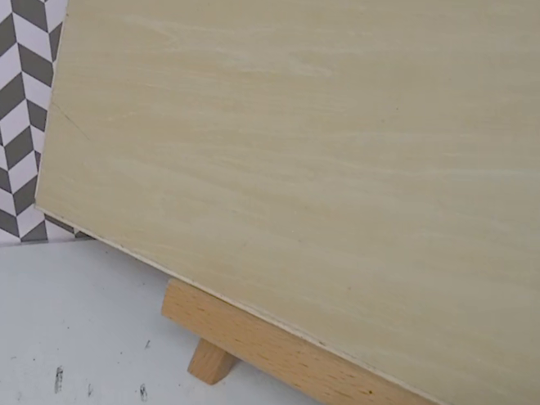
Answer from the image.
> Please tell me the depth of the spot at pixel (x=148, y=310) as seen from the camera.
approx. 356 millimetres
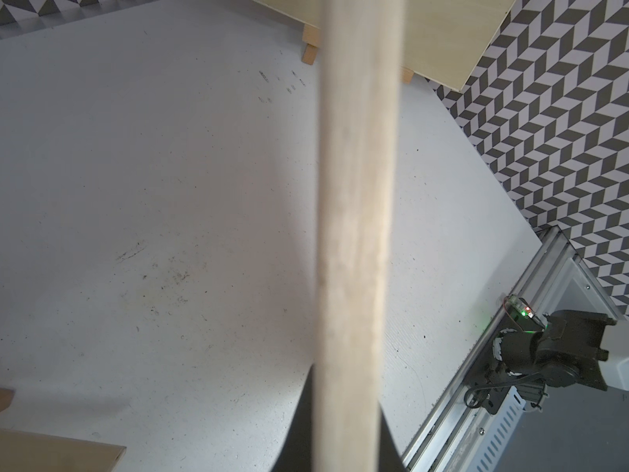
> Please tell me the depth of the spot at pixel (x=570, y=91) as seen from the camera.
approx. 473 millimetres
